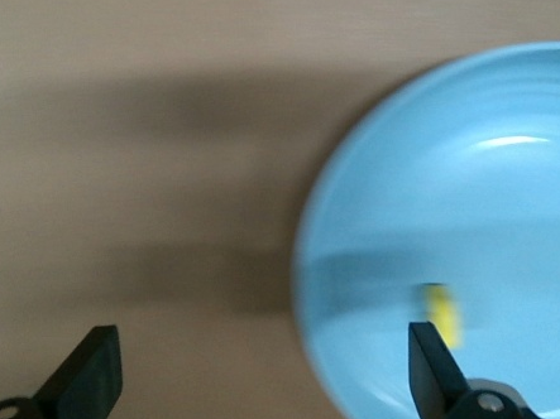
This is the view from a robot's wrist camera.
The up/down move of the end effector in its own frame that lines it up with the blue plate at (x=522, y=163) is 0.050 m up.
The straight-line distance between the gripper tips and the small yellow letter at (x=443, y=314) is 0.092 m.
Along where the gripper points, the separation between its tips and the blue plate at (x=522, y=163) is 0.047 m.
